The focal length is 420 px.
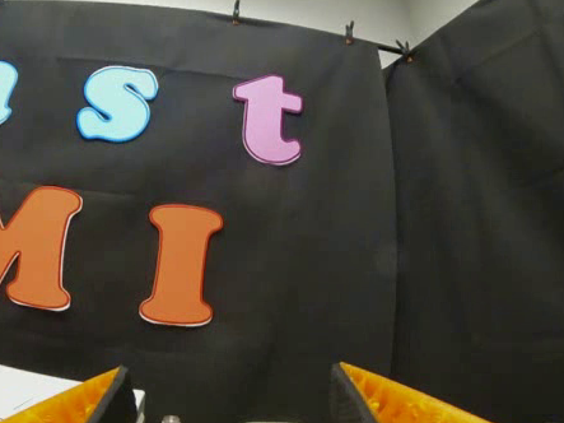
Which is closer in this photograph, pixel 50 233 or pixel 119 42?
pixel 50 233

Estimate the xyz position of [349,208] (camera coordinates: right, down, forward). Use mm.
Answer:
(174, -8, 1032)

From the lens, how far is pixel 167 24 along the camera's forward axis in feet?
3.348

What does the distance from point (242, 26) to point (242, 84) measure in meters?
0.254

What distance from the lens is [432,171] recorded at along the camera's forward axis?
1.091 meters

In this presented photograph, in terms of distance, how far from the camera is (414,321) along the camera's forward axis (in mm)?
1044

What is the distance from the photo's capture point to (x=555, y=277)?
65.9cm

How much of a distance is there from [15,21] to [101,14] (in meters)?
0.274

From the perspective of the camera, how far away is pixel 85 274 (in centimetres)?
81.0

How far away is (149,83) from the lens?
3.107 ft

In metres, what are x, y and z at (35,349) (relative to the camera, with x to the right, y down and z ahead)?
(-0.541, 0.367, 0.743)

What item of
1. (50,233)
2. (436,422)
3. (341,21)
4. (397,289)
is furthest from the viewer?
(341,21)

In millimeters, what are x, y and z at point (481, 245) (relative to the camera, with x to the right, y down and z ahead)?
(478, 96, 882)

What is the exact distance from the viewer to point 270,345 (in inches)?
35.44

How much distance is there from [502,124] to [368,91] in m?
0.441

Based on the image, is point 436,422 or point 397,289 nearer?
point 436,422

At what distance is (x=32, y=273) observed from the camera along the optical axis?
76.9 centimetres

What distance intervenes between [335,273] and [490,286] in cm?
38.1

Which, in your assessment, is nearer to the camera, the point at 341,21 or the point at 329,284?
the point at 329,284

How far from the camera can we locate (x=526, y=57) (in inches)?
30.05

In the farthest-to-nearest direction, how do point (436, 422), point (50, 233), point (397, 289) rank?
point (397, 289)
point (50, 233)
point (436, 422)

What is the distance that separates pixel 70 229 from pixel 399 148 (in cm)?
91.9

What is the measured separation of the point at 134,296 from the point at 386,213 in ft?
2.204
